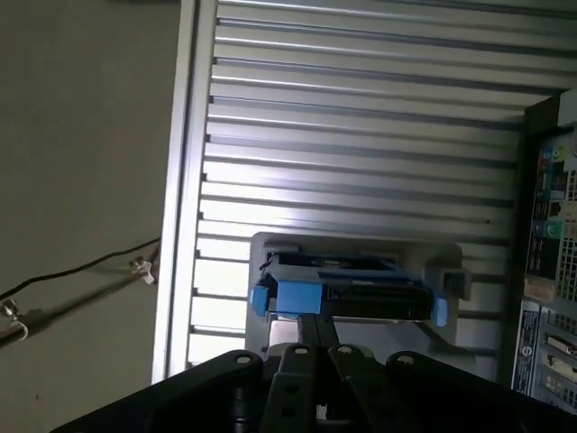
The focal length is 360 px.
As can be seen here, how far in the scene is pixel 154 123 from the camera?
1.159 metres

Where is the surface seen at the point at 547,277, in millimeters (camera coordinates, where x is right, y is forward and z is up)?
(235, 321, -51)

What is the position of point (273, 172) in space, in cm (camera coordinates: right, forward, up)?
(-1.6, 36.5, 4.9)

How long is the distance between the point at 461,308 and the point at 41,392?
53.90 inches

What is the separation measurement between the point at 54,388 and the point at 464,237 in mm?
1367

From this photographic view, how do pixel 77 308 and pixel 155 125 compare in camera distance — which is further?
pixel 155 125

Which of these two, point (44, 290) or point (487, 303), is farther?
point (44, 290)

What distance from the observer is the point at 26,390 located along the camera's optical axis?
3.828 ft

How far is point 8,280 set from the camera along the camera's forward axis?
116.0cm

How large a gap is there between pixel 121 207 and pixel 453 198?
1.076 meters

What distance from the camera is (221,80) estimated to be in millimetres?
365

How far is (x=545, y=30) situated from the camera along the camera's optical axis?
0.358 meters

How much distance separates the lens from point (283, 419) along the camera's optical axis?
77mm

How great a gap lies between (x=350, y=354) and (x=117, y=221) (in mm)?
1202

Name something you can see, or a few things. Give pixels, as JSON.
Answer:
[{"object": "thin dark cable", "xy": [66, 273]}]

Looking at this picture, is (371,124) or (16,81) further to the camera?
(16,81)

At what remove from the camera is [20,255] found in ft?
3.806

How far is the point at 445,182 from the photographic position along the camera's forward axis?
0.365m
